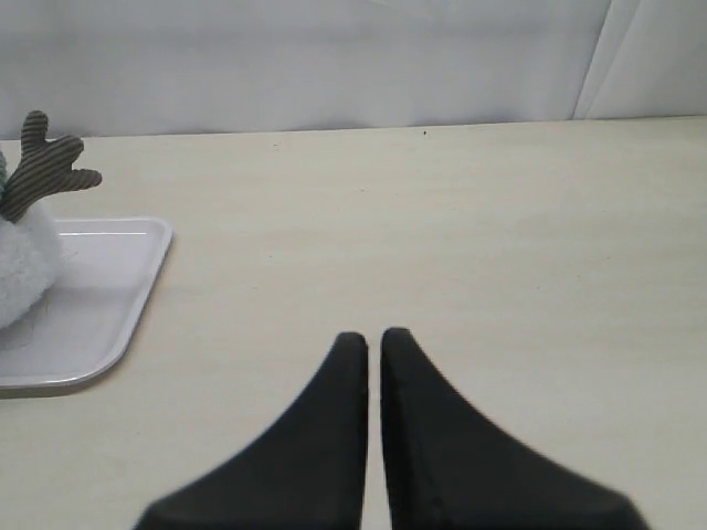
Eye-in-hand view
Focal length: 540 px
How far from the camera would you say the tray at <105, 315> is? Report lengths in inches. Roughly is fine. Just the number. 16
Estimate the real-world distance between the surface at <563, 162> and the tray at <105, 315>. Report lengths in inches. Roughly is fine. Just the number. 20
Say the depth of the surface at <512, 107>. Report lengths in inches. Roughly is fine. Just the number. 29
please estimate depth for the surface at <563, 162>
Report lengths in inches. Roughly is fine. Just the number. 25
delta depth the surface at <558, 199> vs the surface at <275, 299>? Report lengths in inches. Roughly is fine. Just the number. 6
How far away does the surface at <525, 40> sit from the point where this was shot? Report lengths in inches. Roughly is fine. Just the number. 27
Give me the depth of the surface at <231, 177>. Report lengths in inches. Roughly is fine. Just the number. 24
